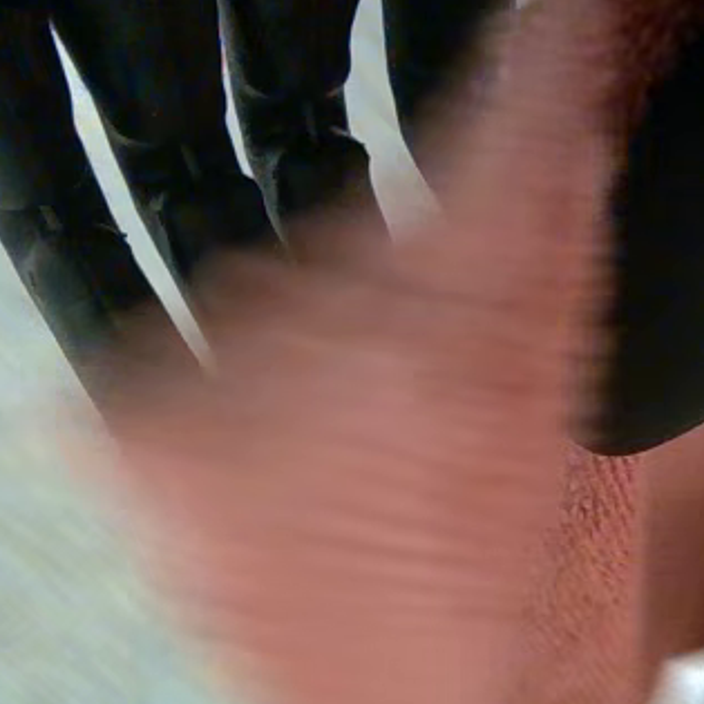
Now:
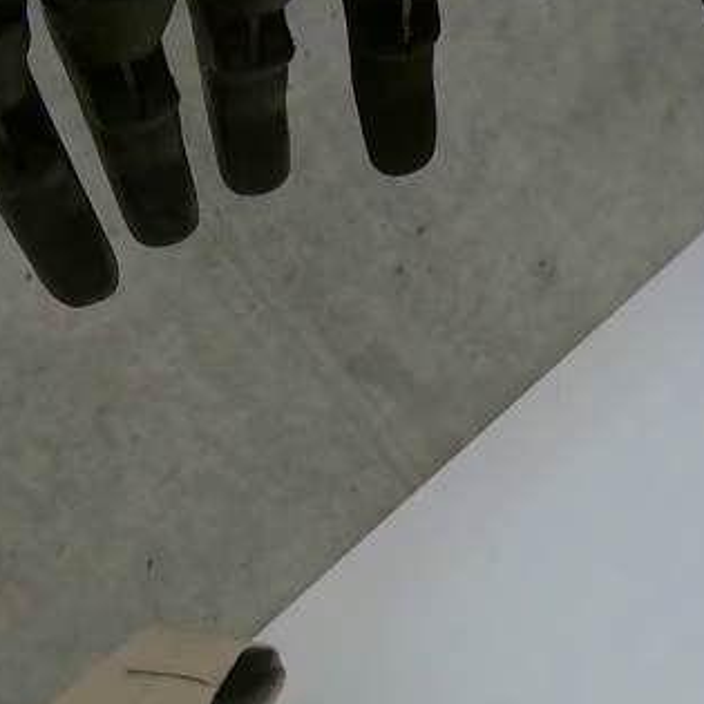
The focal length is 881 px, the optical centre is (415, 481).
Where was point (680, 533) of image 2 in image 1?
out of view
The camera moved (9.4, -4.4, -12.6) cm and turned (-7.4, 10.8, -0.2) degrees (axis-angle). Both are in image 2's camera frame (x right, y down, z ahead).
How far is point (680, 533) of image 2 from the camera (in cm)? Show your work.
In image 1: out of view, so can't triangulate
Depth ≈ 41.8 cm
